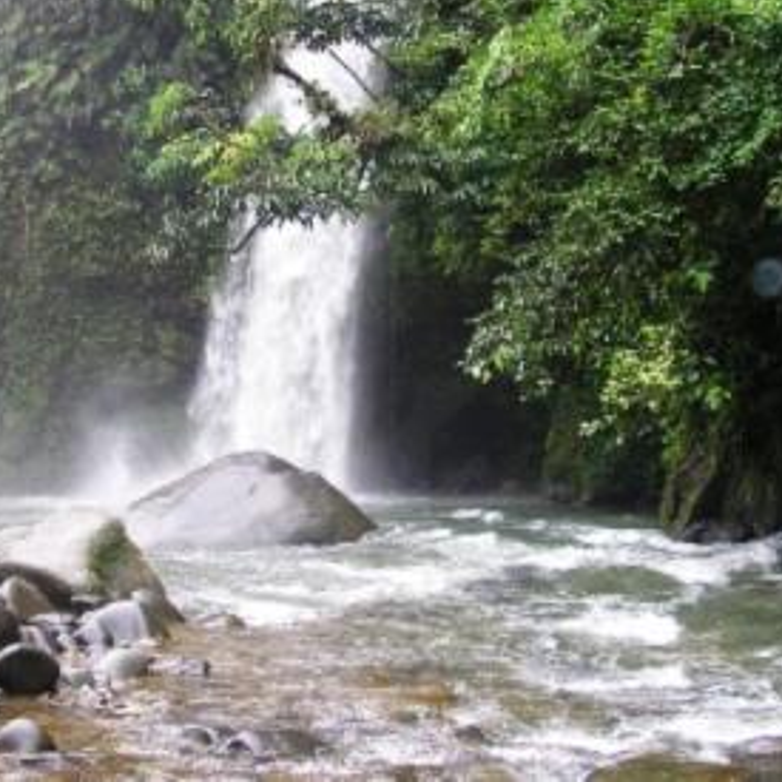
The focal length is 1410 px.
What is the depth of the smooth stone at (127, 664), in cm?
705.1
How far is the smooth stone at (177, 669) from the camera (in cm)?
716.0
